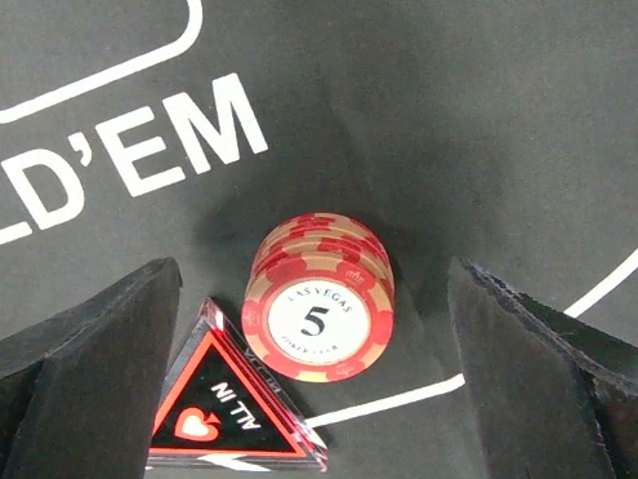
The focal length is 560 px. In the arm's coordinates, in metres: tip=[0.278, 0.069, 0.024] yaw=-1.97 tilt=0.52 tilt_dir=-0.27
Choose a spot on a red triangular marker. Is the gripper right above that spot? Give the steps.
Red triangular marker: pixel (228, 418)
Spot straight below the gripper: (310, 303)
Offset right in the image ≈ -0.028 m
Offset up in the image ≈ -0.050 m
Image right, in the arm's axes = (cos(yaw), sin(yaw)) = (cos(-1.97), sin(-1.97)) = (-0.389, -0.921)
Image up, in the arm's axes = (-sin(yaw), cos(yaw)) = (0.921, -0.389)
Move = offset right × image right + offset up × image up = -0.028 × (-0.389, -0.921) + (-0.050) × (0.921, -0.389) = (-0.035, 0.045) m
New position = tip + move = (0.278, 0.069) + (-0.035, 0.045) = (0.243, 0.114) m
Distance to move = √((-0.035)² + 0.045²) = 0.057 m
Lined up (within 0.02 m)? 0.057 ≥ 0.02, so no
